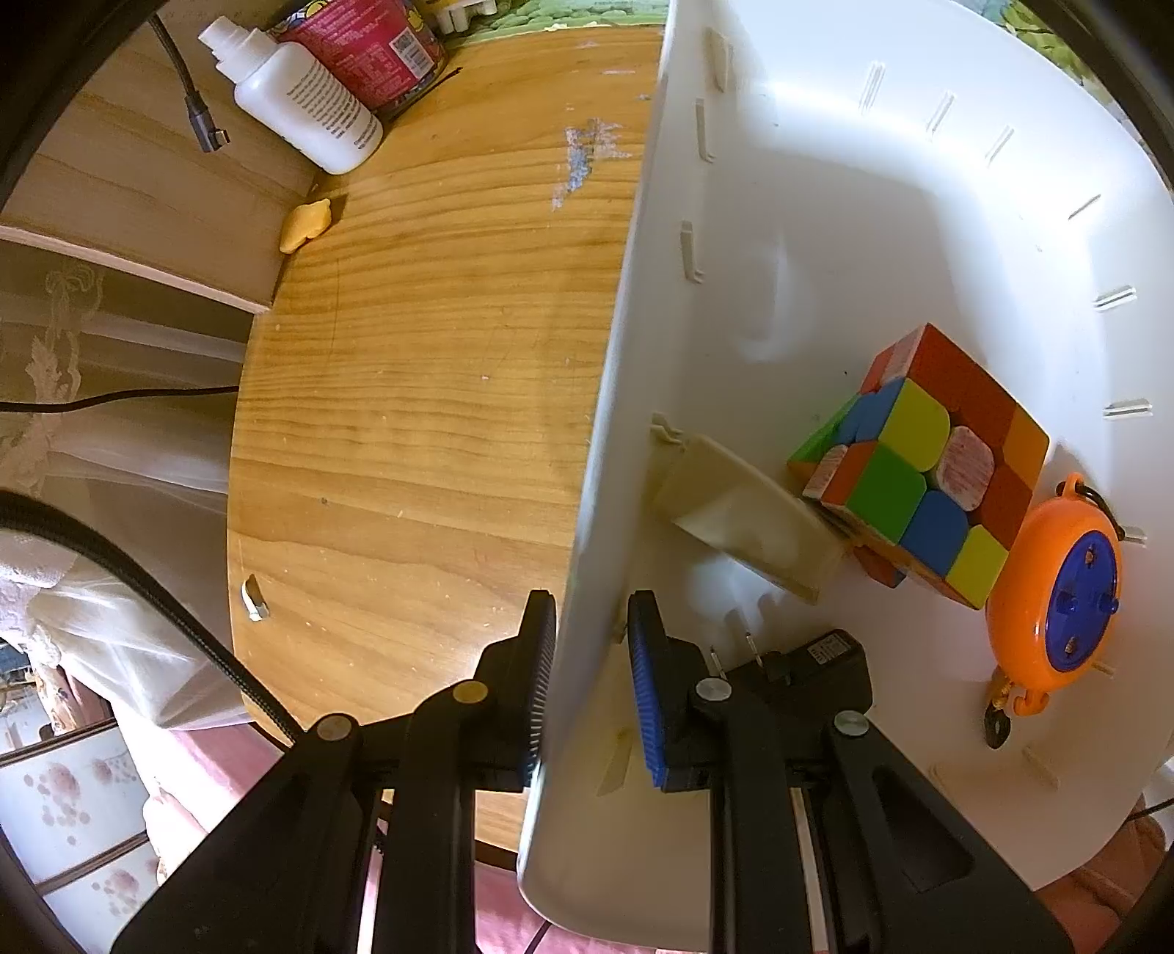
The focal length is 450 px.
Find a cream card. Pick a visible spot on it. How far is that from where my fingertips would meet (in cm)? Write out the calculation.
Where the fingertips would meet: pixel (588, 606), depth: about 13.1 cm
Cream card: pixel (742, 505), depth: about 13.0 cm
Forward = object depth - fingertip depth = 13.0 - 13.1 = -0.1 cm
Right of the fingertips: about 4.6 cm
Down from the fingertips: about -3.0 cm
Distance = sqrt(forward^2 + right^2 + down^2) = sqrt((-0.1)^2 + 4.6^2 + (-3.0)^2) = 5.5 cm
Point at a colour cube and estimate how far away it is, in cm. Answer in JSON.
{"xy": [924, 461], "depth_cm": 9.8}
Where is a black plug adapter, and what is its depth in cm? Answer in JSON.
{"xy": [815, 660], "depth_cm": 14.3}
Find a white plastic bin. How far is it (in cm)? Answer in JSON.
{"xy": [821, 219], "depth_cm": 14.3}
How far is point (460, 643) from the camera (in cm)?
20.3
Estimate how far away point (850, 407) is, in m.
0.14
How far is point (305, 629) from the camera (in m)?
0.22
